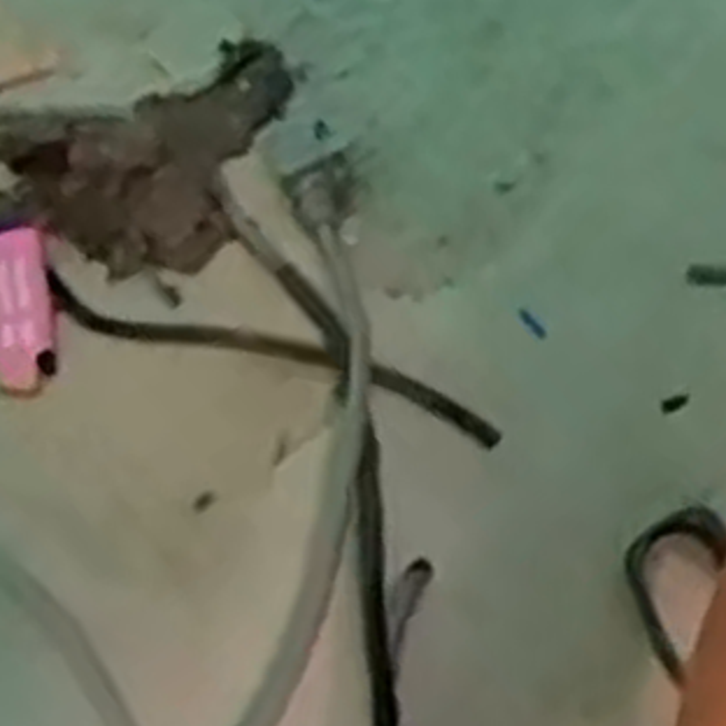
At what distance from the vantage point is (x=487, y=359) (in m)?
0.605

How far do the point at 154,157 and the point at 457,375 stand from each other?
14.1 cm

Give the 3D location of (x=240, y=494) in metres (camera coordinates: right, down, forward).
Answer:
(-0.039, 0.042, 0.583)

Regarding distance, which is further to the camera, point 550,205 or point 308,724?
point 550,205

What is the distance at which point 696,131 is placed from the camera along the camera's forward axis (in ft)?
2.126

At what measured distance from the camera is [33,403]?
60.3 cm

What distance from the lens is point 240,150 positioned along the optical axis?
66.8cm

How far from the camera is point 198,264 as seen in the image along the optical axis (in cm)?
63.7

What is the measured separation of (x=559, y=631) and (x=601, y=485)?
5.3 centimetres

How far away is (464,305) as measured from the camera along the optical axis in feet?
2.017

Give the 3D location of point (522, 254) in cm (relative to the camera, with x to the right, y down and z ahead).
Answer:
(5.7, -3.9, 62.7)

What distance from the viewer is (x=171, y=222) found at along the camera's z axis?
0.637 m

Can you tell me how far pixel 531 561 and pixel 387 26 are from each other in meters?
0.251

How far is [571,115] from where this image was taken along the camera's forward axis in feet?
2.169

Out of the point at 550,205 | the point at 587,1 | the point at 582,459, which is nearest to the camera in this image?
the point at 582,459

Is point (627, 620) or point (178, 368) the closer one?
point (627, 620)

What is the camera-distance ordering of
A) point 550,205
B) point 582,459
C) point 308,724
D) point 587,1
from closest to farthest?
point 308,724 < point 582,459 < point 550,205 < point 587,1

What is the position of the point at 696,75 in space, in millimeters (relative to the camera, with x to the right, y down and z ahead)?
(129, -111, 662)

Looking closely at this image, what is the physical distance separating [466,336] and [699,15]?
17.7cm

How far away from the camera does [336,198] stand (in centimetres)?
63.7

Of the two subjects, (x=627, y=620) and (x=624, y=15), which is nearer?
(x=627, y=620)

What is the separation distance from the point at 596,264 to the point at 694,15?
12.7cm

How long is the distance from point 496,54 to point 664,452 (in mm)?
195
